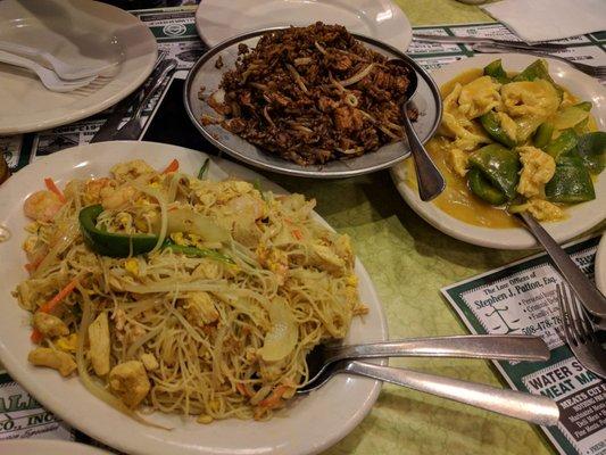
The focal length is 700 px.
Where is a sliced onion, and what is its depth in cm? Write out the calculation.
Location: (196, 225)
Edge pixels: (167, 217), (231, 236)
Size in pixels = sqrt((231 - 167)^2 + (236 - 217)^2) = 67 px
Physical size: about 4.5 cm
Distance = focal length * physical size / size in pixels = 700 * 4.5 / 67 = 47.0 cm
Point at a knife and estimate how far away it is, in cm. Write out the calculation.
Location: (489, 42)
Edge pixels: (413, 36), (566, 48)
Size in pixels = sqrt((566 - 413)^2 + (48 - 36)^2) = 153 px
Physical size: about 17.6 cm
Distance = focal length * physical size / size in pixels = 700 * 17.6 / 153 = 80.5 cm
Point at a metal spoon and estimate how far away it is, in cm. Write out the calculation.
Location: (456, 390)
Edge pixels: (331, 365), (558, 413)
Size in pixels = sqrt((558 - 331)^2 + (413 - 365)^2) = 232 px
Physical size: about 14.4 cm
Distance = focal length * physical size / size in pixels = 700 * 14.4 / 232 = 43.4 cm
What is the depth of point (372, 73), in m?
0.596
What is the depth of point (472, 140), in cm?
62.9
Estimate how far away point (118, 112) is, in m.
0.635
